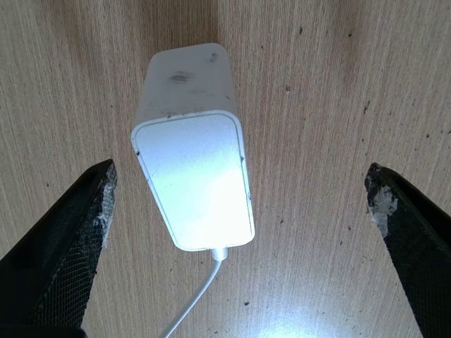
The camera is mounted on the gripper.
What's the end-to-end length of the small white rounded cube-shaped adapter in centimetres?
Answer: approximately 7 cm
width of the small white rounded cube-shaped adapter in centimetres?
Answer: approximately 3 cm
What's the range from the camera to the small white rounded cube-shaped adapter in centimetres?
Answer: approximately 8 cm
